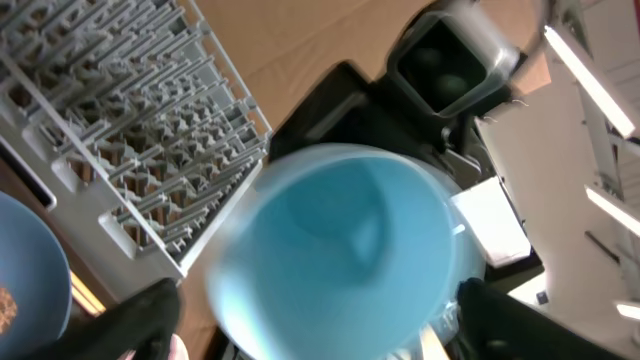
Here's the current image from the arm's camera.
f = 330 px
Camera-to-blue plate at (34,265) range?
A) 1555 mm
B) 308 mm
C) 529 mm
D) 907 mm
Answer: B
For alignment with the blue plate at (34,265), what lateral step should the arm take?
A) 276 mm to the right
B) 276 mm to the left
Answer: B
